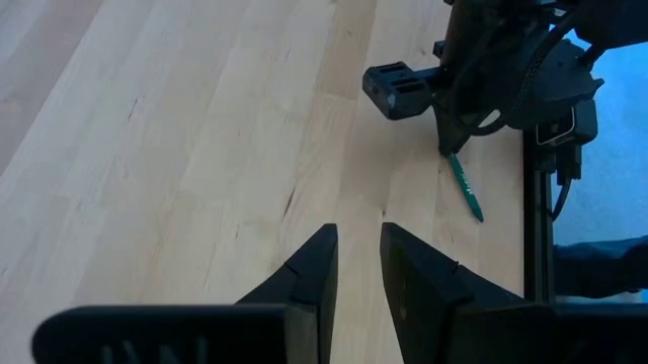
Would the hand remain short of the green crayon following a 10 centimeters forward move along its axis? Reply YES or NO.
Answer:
YES
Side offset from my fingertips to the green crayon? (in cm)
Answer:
right by 12.9 centimeters
